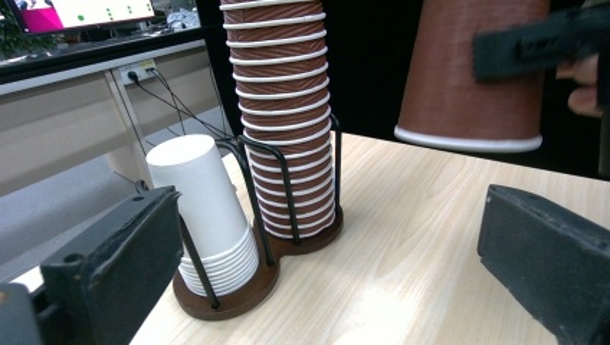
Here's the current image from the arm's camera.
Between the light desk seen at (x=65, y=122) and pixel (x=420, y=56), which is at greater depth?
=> light desk seen at (x=65, y=122)
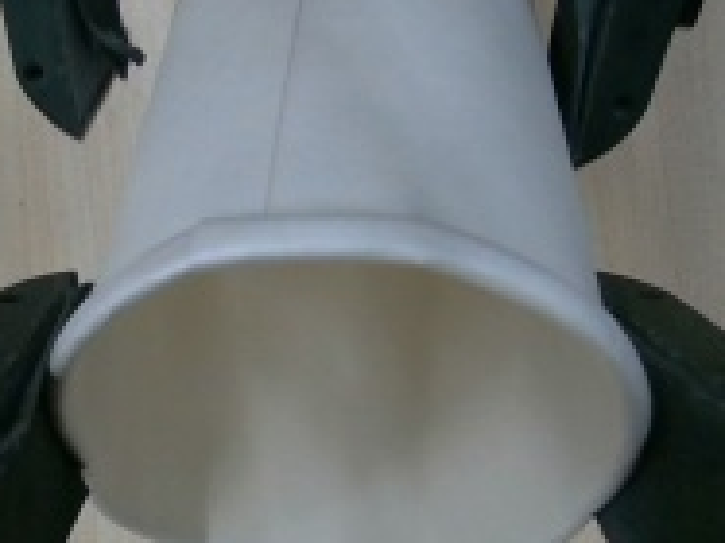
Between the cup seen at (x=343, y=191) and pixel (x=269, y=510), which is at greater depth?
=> pixel (x=269, y=510)
